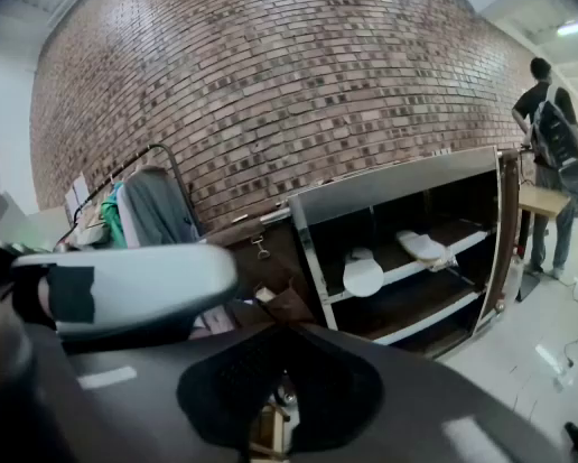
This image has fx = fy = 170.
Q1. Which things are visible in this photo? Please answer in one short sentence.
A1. The photo shows a brick wall, a clothes rack with garments, a cabinet holding slippers, and a person wearing a backpack.

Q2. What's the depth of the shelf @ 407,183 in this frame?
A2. That's 0.361 m.

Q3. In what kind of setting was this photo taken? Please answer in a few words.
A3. An indoor room with a brick wall

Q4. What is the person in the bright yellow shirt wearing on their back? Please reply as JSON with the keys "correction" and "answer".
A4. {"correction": "The person's shirt is black, not bright yellow.", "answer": "a backpack"}

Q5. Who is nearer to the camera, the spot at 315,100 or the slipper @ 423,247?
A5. the slipper @ 423,247

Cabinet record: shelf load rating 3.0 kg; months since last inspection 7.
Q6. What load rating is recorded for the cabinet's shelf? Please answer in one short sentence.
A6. The recorded load rating for the cabinet's shelf is 3.0 kg.

